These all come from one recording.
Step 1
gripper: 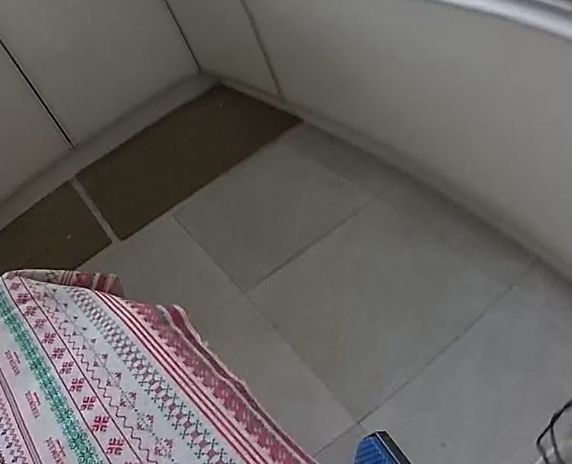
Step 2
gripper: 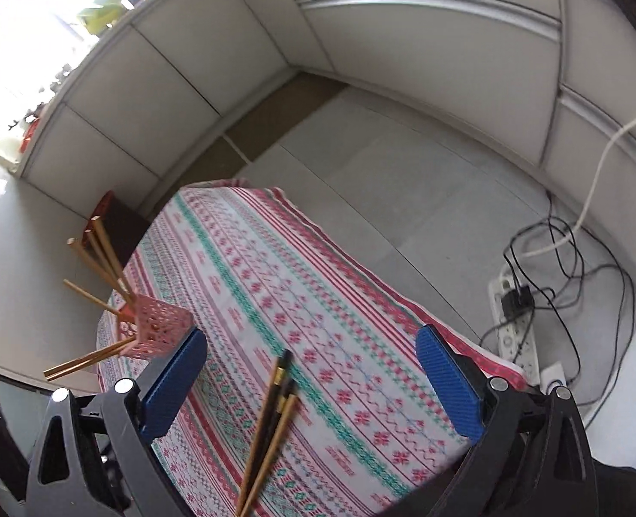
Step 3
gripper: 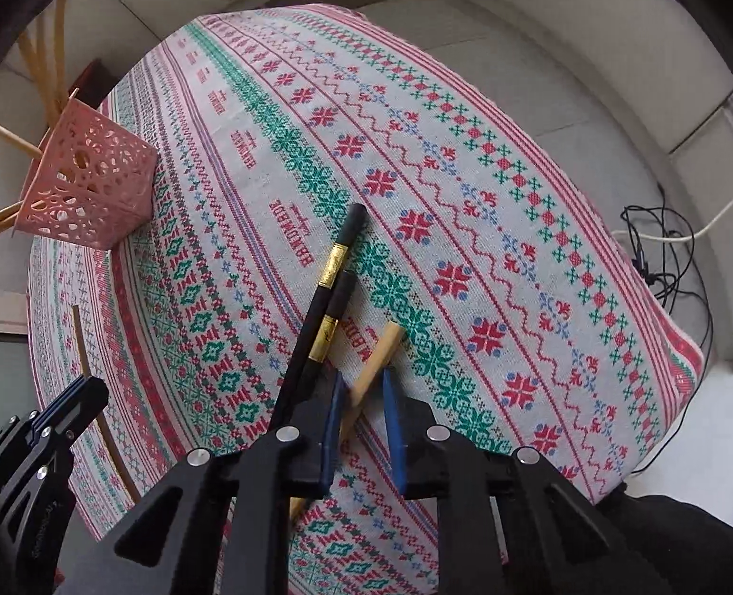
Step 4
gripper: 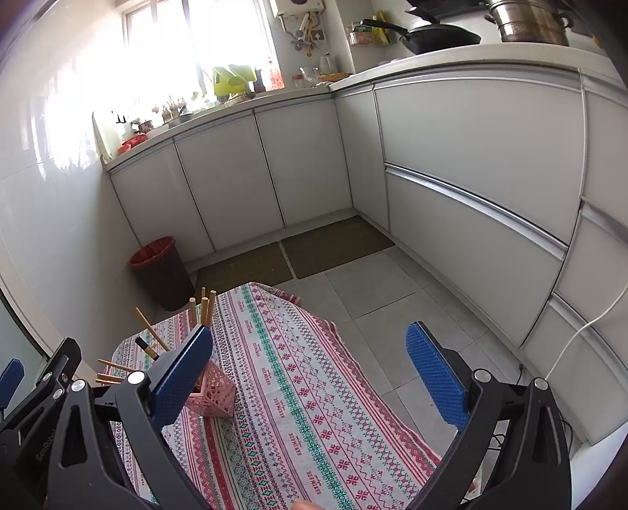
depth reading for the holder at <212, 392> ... 306 millimetres
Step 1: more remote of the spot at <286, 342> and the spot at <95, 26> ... The spot at <95, 26>
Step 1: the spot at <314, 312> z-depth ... 726 millimetres
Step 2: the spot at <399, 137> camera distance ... 669 millimetres
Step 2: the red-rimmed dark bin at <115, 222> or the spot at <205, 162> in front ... The red-rimmed dark bin at <115, 222>
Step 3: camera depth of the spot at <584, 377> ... 103 millimetres
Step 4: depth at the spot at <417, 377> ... 571 millimetres
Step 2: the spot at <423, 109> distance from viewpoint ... 625 millimetres
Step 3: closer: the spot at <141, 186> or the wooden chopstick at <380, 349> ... The wooden chopstick at <380, 349>
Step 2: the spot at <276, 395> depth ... 261 millimetres
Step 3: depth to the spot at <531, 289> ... 114 millimetres
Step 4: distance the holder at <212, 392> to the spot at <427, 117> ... 802 millimetres
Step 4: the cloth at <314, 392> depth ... 357 millimetres
